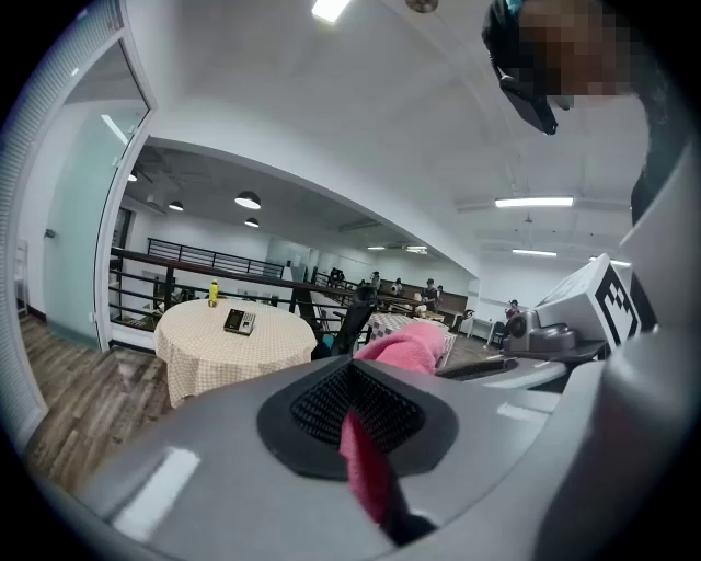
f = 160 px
In camera coordinates, the spot at pixel (255, 281) has a depth of 1.73 meters.
The spot at pixel (387, 183) has a depth from the camera of 2.61 meters.
The distance between the lens and the spot at pixel (318, 186) is 2.01 meters.
